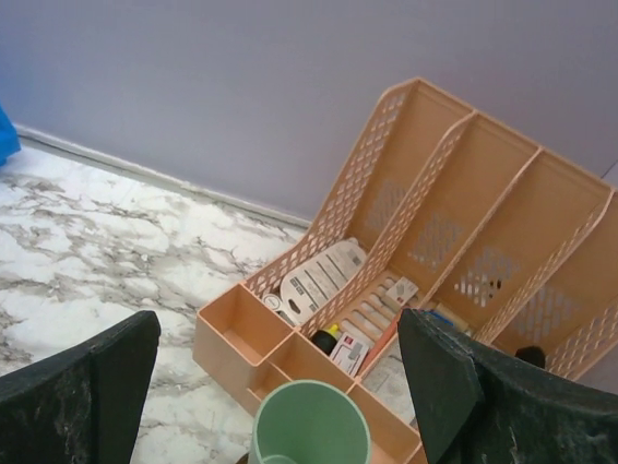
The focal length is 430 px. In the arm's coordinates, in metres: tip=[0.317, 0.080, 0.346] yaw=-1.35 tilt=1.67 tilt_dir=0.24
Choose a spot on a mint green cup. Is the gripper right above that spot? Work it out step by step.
Mint green cup: at (308, 442)
Going straight down, the gripper lands: below the picture
Error right in the picture ~ 0.082 m
Error up in the picture ~ 0.066 m
Picture right, in the arm's axes = (cos(yaw), sin(yaw)) = (cos(-1.35), sin(-1.35)) = (0.219, -0.976)
Picture up, in the arm's axes = (-sin(yaw), cos(yaw)) = (0.976, 0.219)
Move = error right * picture right + error up * picture up = 0.082 * (0.219, -0.976) + 0.066 * (0.976, 0.219) = (0.082, -0.066) m
Goal = tip + move = (0.317, 0.080) + (0.082, -0.066) = (0.399, 0.014) m
Distance to move = sqrt(0.082**2 + (-0.066)**2) = 0.105 m
Lined up (within 0.02 m)? 0.105 >= 0.02, so no
